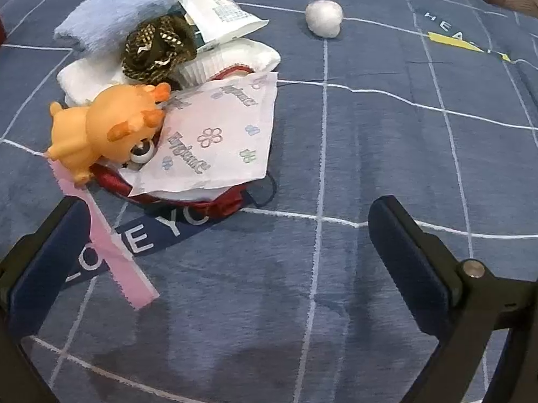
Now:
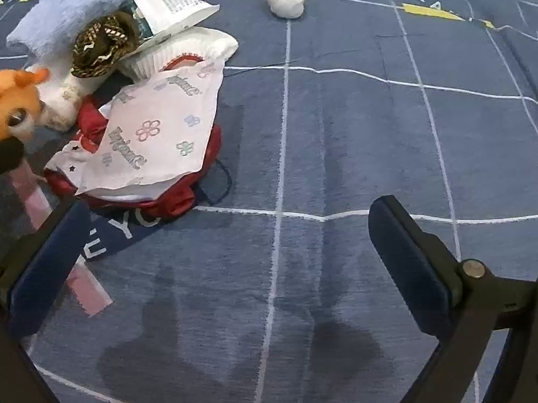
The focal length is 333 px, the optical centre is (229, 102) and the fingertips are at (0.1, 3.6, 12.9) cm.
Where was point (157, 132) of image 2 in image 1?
[219, 140]
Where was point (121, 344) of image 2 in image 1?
[169, 336]
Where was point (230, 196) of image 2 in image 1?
[276, 200]
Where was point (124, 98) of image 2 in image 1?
[180, 104]
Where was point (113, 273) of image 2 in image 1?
[163, 268]
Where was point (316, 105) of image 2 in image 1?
[352, 121]
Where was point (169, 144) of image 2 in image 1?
[232, 152]
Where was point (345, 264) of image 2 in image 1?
[378, 266]
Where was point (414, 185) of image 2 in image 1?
[439, 200]
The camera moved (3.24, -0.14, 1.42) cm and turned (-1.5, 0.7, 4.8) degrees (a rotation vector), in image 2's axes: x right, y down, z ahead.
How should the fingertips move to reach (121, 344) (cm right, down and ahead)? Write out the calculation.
In image 1: (169, 336)
Lens distortion: too large to triangulate
Depth by eye ~ 13.3 cm
Right of the camera ~ -5.7 cm
Down from the camera ~ 12.7 cm
From the fingertips = (right, down, depth) - fingertips = (-5.7, 12.7, 13.3) - (0.1, 3.6, 12.9) = (-5.8, 9.1, 0.4) cm
Between the fingers? no
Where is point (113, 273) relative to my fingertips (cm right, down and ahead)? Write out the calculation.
In image 1: (163, 268)
Lens distortion: too large to triangulate
Depth by eye ~ 16.2 cm
Right of the camera ~ -6.6 cm
Down from the camera ~ 9.7 cm
From the fingertips = (right, down, depth) - fingertips = (-6.6, 9.7, 16.2) - (0.1, 3.6, 12.9) = (-6.7, 6.1, 3.3) cm
Between the fingers? no
